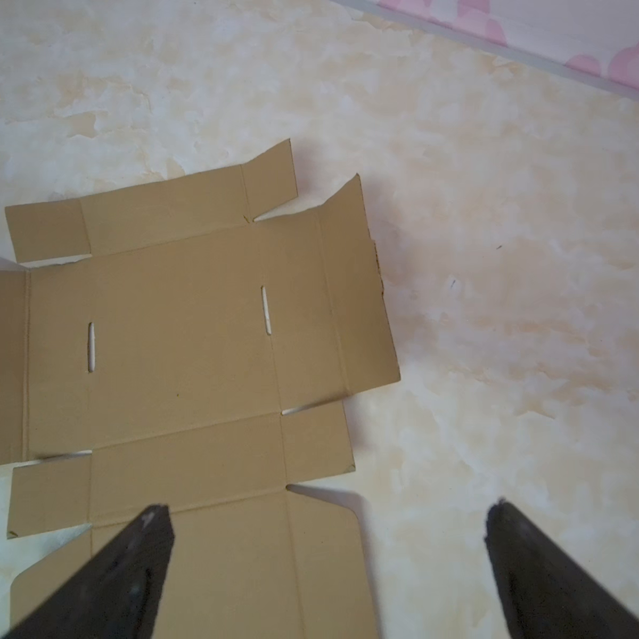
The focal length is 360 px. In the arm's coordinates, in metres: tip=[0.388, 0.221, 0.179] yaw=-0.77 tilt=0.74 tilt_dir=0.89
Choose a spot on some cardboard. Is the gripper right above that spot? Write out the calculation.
Cardboard: pixel (178, 283)
Where the gripper would land: (344, 467)
Offset right in the image ≈ -0.142 m
Offset up in the image ≈ 0.133 m
Image right, in the arm's axes = (cos(yaw), sin(yaw)) = (cos(-0.77), sin(-0.77)) = (0.718, -0.696)
Image up, in the arm's axes = (-sin(yaw), cos(yaw)) = (0.696, 0.718)
Move = offset right × image right + offset up × image up = -0.142 × (0.718, -0.696) + 0.133 × (0.696, 0.718) = (-0.009, 0.194) m
Target = tip + move = (0.388, 0.221) + (-0.009, 0.194) = (0.379, 0.415) m
Length of the move = √((-0.009)² + 0.194²) = 0.194 m
Lined up (within 0.02 m)? 0.194 ≥ 0.02, so no
